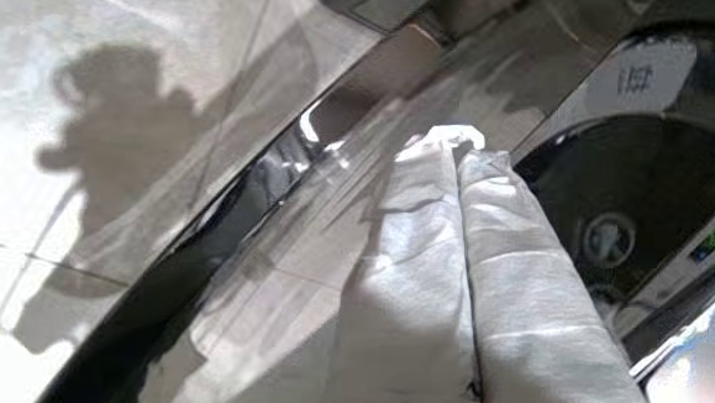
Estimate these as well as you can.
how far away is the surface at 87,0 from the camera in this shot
Around 88.9 centimetres.
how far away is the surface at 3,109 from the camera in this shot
Around 86.1 centimetres.
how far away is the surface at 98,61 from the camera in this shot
Around 89.2 centimetres.
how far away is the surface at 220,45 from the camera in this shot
Around 93.5 centimetres.
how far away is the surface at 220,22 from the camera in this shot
Around 93.5 centimetres.
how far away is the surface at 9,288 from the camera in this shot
Around 85.9 centimetres.
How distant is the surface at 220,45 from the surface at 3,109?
Roughly 24.4 centimetres in a straight line.
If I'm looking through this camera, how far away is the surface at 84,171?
About 88.6 centimetres.
